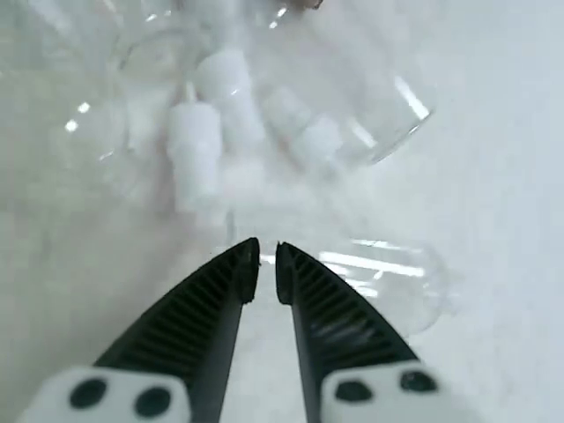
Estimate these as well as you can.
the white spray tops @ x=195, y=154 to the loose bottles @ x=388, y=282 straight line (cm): 11.6
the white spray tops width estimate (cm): 2.3
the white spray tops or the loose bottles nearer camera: white spray tops
